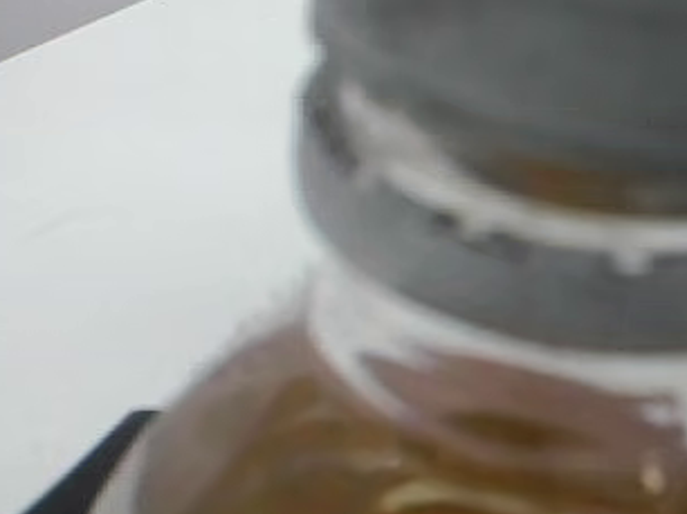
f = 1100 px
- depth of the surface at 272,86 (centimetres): 59.7
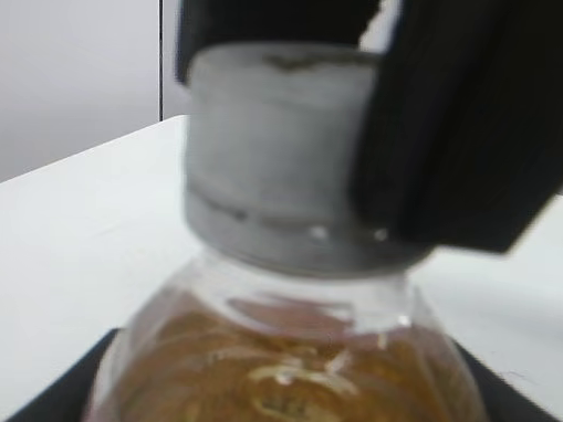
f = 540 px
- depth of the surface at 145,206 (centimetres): 49.8
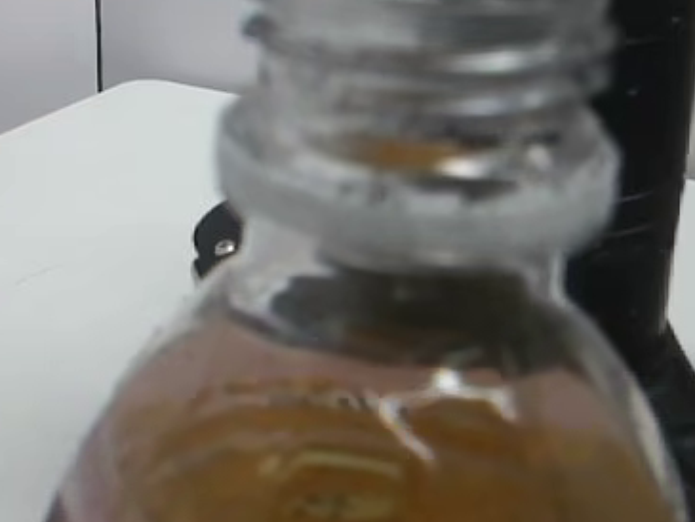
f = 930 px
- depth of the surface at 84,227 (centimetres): 50.6
